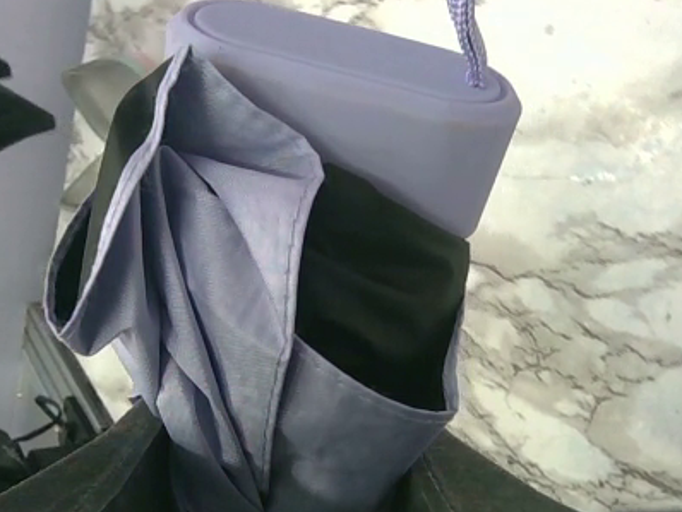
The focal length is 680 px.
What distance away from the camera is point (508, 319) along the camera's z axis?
317 millimetres

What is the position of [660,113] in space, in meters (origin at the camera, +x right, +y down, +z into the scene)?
(0.123, -0.055, 0.268)

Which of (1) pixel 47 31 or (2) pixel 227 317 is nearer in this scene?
(2) pixel 227 317

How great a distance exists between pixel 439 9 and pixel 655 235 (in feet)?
0.54

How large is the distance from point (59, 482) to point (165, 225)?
37 mm

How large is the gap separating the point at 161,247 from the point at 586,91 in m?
0.24

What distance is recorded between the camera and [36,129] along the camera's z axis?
0.53 m

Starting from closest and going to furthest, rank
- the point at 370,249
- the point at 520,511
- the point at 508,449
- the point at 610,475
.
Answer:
the point at 520,511 → the point at 370,249 → the point at 610,475 → the point at 508,449

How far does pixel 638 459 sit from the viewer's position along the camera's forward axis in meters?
0.27

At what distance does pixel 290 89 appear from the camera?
0.310 ft

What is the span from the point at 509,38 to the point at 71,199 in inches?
23.87

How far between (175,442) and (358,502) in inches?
1.20

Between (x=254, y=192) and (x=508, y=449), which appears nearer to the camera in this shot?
(x=254, y=192)

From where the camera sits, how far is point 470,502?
77mm

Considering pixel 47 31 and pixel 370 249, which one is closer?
pixel 370 249

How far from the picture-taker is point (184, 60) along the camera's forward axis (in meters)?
0.09

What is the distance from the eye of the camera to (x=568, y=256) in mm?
295

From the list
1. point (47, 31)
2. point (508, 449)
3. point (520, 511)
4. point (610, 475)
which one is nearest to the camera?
point (520, 511)

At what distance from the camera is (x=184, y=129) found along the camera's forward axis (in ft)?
0.31

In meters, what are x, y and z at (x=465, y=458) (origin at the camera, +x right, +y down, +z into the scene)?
(0.018, 0.029, 0.095)

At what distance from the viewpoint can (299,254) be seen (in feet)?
0.29

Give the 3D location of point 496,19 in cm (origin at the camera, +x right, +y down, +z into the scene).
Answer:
(7.3, -11.1, 32.9)
